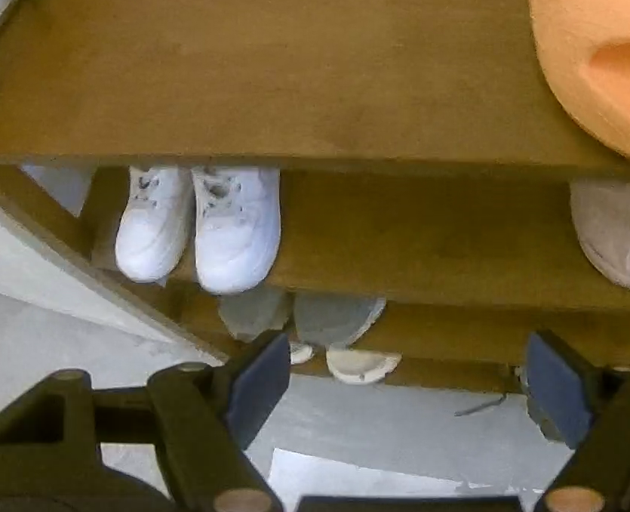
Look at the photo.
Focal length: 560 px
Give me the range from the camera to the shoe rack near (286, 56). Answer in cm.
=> It's 29.8 centimeters away.
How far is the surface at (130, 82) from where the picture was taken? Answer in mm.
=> I'd say 326 millimeters.
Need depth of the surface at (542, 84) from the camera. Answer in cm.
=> Around 24.6 centimeters.
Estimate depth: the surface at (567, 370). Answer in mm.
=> Depth: 105 millimeters.
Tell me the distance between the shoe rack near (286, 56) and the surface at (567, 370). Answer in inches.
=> The distance is about 9.6 inches.
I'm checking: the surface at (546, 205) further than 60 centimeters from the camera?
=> No.
